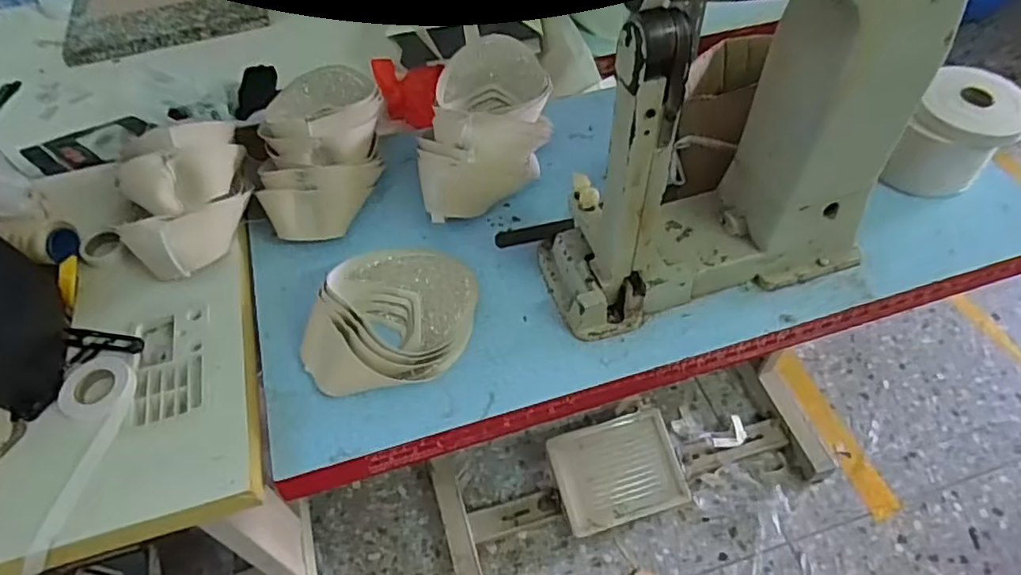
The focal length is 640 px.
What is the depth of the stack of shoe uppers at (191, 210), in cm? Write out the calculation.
Endpoints: (181, 123), (181, 279)
Actual size: about 19.4 cm
Size in pixels = 279 - 123 = 156 px
Distance from the camera = focal length * actual size / size in pixels = 640 * 19.4 / 156 = 79.6 cm
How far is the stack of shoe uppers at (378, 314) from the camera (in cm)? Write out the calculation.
Endpoints: (306, 323), (474, 322)
Actual size: about 19.1 cm
Size in pixels = sqrt((474 - 306)^2 + (323 - 322)^2) = 168 px
Distance from the camera = focal length * actual size / size in pixels = 640 * 19.1 / 168 = 72.8 cm
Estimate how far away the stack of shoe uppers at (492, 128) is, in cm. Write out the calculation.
Endpoints: (508, 35), (461, 218)
Actual size: about 26.2 cm
Size in pixels = sqrt((508 - 461)^2 + (218 - 35)^2) = 189 px
Distance from the camera = focal length * actual size / size in pixels = 640 * 26.2 / 189 = 88.7 cm
